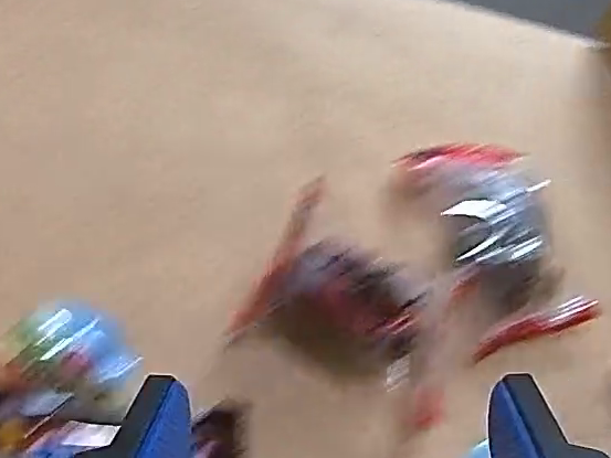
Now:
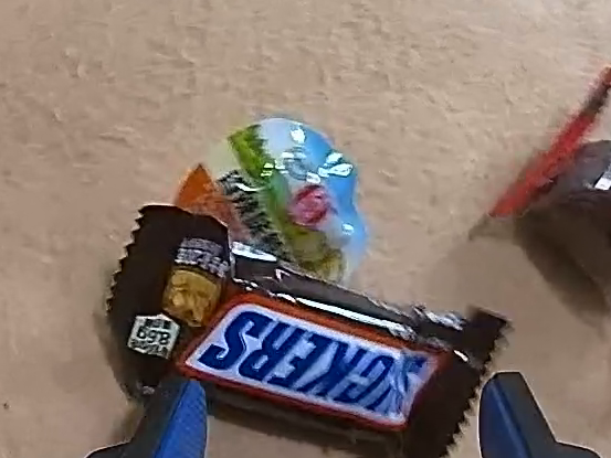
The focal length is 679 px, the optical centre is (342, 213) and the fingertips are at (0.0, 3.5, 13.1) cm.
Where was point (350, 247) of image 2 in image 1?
[119, 385]
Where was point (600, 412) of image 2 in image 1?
out of view
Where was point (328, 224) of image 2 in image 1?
[91, 375]
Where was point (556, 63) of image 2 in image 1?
[288, 183]
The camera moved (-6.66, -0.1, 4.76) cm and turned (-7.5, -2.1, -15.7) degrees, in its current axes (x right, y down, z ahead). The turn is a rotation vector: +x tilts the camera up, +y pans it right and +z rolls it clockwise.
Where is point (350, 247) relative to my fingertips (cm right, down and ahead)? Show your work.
Match in image 1: (119, 385)
Lens distortion: too large to triangulate
Estimated depth ≈ 14.1 cm
Right of the camera = (x - centre x) × depth / focal length = (350 - 342) × 14.1 / 679 = 0.2 cm
Down from the camera = (y - centre y) × depth / focal length = (247 - 213) × 14.1 / 679 = 0.7 cm
Offset = (right, down, depth) - fingertips = (0.2, 0.7, 14.1) - (0.0, 3.5, 13.1) = (0.2, -2.8, 1.0) cm
Would closing now pinch that exact spot? no
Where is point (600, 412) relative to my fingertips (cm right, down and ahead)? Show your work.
Match in image 1: out of view, so can't triangulate
Estimated depth ≈ 17.0 cm
Right of the camera ≈ 7.0 cm
Down from the camera ≈ 5.4 cm
Offset = (right, down, depth) - fingertips = (7.0, 5.4, 17.0) - (0.0, 3.5, 13.1) = (7.0, 1.9, 3.9) cm
Would closing now pinch that exact spot? no
